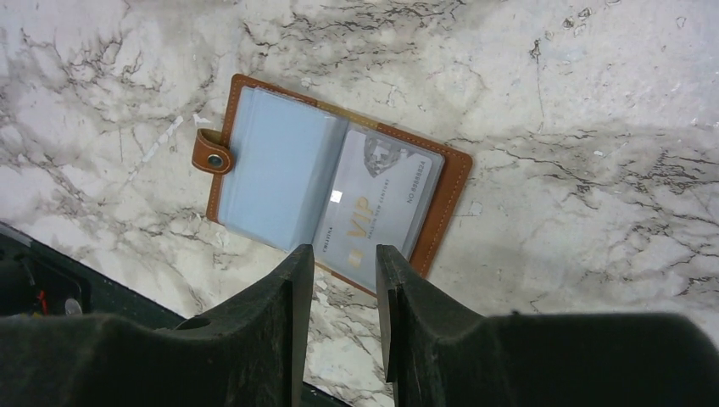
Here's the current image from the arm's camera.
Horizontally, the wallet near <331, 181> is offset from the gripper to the left.
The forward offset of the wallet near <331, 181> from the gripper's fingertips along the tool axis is 8 cm.
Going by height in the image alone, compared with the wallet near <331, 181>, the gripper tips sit lower.
